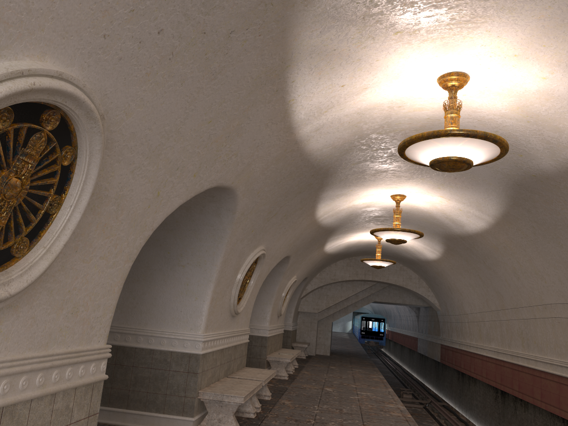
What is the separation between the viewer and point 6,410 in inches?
106

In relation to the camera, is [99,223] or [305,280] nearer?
[99,223]

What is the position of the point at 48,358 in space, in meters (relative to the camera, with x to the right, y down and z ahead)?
(-1.45, 0.89, 3.02)

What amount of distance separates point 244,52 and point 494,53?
2.34 metres

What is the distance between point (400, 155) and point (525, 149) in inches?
81.9

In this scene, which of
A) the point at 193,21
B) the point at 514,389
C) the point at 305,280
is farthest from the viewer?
the point at 305,280

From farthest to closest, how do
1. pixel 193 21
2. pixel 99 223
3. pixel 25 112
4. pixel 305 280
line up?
pixel 305 280, pixel 99 223, pixel 193 21, pixel 25 112

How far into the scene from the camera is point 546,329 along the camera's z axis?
357 inches

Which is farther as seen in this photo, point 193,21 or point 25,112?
point 193,21

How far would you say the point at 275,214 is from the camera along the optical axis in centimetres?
753

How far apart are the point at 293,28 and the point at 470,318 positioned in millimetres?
12774

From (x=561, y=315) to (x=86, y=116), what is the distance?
845 centimetres

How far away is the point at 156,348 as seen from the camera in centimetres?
645

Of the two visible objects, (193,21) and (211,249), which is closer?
(193,21)

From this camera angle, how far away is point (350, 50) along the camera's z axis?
13.5 ft

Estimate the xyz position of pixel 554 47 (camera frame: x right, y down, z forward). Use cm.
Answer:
(224, -137, 407)

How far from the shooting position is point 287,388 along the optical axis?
1071cm

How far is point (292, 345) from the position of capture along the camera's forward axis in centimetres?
1831

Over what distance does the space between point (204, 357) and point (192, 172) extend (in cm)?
331

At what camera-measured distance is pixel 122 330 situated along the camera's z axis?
6.57 meters

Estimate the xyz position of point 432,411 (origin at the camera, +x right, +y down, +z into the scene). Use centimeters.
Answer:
(469, 626, 1553)

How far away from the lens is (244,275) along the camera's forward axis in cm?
808

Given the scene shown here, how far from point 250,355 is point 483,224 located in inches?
250
